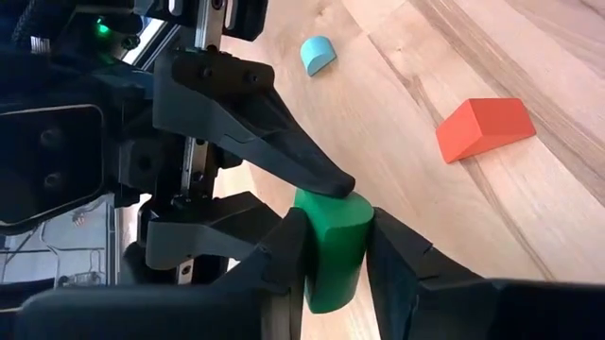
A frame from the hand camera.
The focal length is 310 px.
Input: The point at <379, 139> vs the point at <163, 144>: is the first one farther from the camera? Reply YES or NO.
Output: YES
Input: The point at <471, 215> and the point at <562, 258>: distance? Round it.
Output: I'd say 5 cm.
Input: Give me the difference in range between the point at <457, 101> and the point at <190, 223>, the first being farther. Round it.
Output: by 10 cm
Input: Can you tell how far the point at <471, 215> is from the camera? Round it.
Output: Depth: 21 cm.
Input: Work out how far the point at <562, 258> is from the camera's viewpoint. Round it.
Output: I'd say 18 cm.
